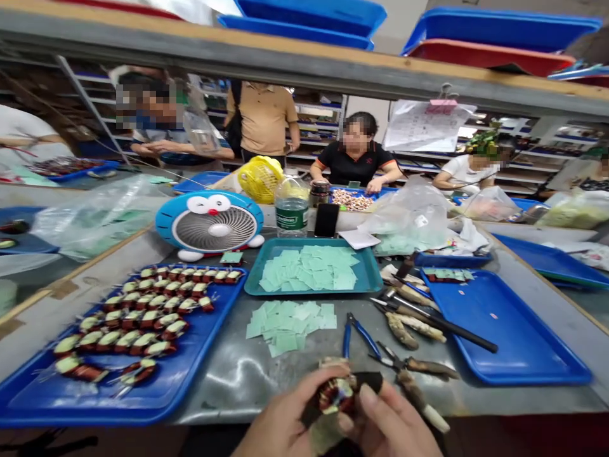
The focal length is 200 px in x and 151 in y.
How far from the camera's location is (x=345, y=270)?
0.566m

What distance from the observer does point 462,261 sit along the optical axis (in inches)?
22.72

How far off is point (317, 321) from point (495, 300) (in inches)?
19.79

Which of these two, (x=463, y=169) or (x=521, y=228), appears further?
(x=463, y=169)

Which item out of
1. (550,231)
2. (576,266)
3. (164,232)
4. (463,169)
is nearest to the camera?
(164,232)

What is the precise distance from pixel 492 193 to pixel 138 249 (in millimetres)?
1167

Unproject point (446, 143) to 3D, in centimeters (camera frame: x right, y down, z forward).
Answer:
(25.5, -20.4, 31.9)

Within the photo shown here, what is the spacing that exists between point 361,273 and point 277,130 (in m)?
1.570

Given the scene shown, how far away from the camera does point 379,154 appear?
1183mm

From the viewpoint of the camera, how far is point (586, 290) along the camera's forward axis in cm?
52.3

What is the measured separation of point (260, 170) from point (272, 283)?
1.781 feet

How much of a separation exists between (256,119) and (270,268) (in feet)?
4.836

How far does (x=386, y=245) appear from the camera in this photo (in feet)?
1.974

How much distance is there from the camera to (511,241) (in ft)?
2.286

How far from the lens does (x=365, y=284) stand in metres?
0.522

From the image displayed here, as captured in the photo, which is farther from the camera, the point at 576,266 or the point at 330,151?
the point at 330,151

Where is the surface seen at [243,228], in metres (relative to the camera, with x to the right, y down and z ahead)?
(-0.163, 0.001, 0.600)

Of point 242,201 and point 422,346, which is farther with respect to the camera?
point 242,201

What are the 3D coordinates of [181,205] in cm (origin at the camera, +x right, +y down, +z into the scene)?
(-27.0, -7.0, 50.8)

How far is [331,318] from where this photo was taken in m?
0.457

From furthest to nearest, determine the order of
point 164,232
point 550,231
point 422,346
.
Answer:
point 550,231
point 164,232
point 422,346

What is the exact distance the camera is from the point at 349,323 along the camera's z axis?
0.443 metres

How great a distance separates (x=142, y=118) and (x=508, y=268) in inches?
69.16
